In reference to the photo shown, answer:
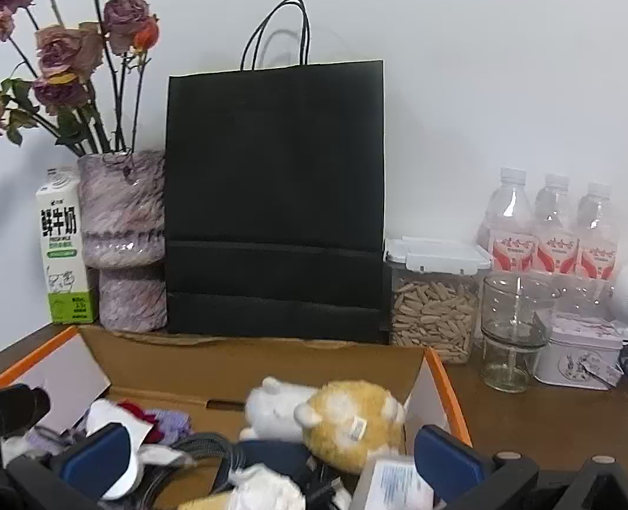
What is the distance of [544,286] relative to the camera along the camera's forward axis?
1.540ft

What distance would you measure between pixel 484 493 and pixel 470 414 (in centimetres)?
34.6

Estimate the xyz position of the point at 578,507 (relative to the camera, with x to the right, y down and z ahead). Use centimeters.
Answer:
(5.1, 4.3, 6.0)

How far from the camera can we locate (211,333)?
514mm

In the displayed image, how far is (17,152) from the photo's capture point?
661mm

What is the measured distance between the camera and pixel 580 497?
63mm

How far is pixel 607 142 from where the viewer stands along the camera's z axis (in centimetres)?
49.1

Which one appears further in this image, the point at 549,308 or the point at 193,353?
the point at 549,308

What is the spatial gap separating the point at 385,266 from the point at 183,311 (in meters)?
0.248

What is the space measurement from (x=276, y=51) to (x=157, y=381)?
44.6 cm

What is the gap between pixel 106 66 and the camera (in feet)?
1.666

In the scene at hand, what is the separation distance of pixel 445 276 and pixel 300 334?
0.577 ft

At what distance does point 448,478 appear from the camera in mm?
105

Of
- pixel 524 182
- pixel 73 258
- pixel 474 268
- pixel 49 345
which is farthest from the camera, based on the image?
pixel 73 258

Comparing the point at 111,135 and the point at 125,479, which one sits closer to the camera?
the point at 125,479

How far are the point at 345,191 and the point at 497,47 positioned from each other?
11.95 inches

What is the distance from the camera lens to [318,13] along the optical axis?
0.531 meters

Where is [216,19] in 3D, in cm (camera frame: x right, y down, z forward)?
(-12.9, -34.6, 55.3)

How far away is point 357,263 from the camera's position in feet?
1.533

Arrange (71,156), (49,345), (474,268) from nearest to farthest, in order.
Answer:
(49,345) → (474,268) → (71,156)

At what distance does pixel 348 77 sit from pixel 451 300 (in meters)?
0.262

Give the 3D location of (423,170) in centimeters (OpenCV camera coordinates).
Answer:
(14.2, -11.3, 55.2)

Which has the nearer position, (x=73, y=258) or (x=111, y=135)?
(x=111, y=135)
